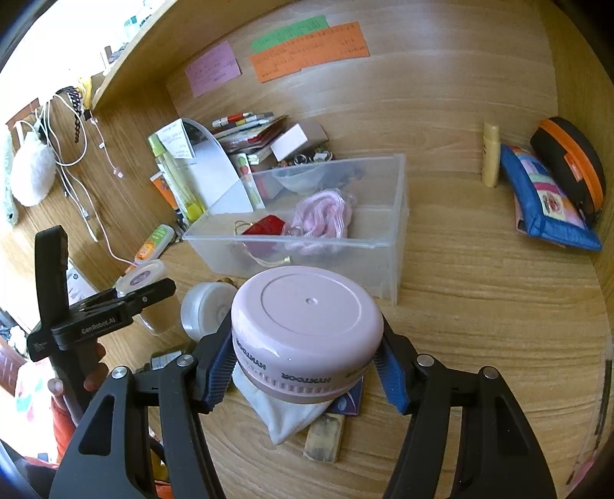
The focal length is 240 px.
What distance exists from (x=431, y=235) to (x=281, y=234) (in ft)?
0.602

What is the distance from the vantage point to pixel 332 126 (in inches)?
14.67

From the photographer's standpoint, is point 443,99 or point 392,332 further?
point 443,99

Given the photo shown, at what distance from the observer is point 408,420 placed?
12.9 cm

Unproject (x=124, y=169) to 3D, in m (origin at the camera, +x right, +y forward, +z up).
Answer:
(-0.383, 0.378, 0.182)

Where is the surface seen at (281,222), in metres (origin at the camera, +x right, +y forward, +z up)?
(-0.032, 0.343, 0.047)

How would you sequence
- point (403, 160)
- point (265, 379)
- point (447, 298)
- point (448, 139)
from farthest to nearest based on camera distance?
point (448, 139)
point (403, 160)
point (447, 298)
point (265, 379)

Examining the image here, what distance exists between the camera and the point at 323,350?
0.073 metres

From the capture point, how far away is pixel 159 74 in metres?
0.345

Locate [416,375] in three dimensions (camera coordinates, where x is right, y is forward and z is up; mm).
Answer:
(40, 69, -42)

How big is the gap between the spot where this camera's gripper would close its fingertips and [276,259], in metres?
0.112

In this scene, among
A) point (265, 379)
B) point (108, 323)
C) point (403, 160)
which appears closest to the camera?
point (265, 379)

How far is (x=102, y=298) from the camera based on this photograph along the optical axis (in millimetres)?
192

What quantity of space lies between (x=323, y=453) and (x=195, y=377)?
0.120m

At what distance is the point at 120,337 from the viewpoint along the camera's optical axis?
0.935 feet

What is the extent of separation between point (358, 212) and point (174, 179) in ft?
1.145

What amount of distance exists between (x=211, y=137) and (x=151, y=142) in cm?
14.9

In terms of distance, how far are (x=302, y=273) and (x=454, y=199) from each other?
289 millimetres

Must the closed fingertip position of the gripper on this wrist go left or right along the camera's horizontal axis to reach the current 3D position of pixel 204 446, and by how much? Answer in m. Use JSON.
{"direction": "left", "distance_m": 0.027}

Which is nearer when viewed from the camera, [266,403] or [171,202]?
[266,403]

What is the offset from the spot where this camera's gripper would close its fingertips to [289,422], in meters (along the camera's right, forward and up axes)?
(-0.011, 0.007, -0.080)

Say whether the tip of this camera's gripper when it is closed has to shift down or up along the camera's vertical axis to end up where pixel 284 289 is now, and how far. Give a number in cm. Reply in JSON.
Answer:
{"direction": "up", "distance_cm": 2.2}

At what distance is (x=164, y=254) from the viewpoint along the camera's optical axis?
1.414 ft

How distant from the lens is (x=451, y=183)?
30.9cm

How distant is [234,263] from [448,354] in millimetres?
244

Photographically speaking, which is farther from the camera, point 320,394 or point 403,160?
point 403,160

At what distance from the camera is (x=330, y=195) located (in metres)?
0.320
